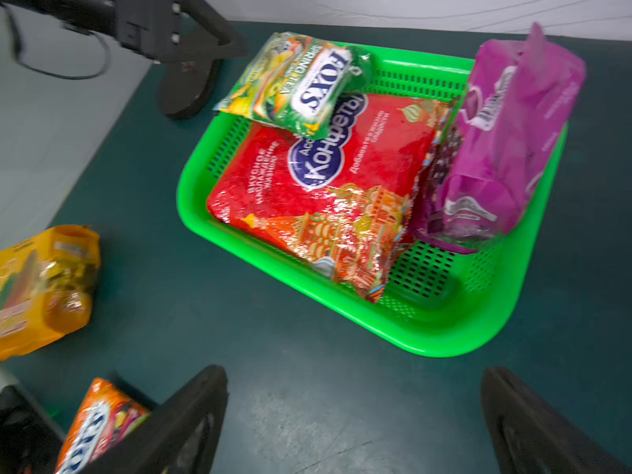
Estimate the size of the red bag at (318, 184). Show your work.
Actual size: about 18.3 cm
Endpoints: (292, 253), (354, 95)
Size in the image = sqrt((354 - 292)^2 + (253 - 95)^2) = 170 px
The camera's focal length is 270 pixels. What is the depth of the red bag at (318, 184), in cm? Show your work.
Distance = focal length * actual size / size in the image = 270 * 18.3 / 170 = 29.1 cm
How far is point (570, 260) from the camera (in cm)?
28.2
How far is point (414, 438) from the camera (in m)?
0.266
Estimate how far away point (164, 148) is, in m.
0.529
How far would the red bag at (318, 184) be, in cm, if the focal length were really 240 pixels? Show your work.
Distance = focal length * actual size / size in the image = 240 * 18.3 / 170 = 25.8 cm
